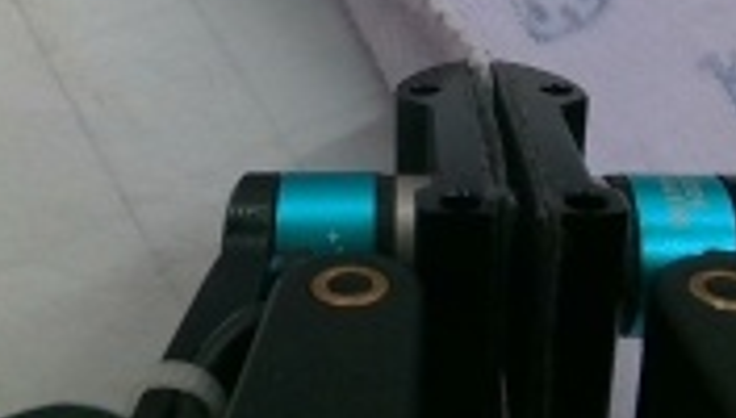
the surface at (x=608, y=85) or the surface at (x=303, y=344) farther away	the surface at (x=608, y=85)
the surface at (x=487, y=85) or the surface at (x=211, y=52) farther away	the surface at (x=211, y=52)
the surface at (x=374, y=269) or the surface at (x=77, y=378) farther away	the surface at (x=77, y=378)
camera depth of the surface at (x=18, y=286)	101 mm
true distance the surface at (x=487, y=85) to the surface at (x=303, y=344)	44 mm
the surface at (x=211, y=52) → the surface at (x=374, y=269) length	56 mm
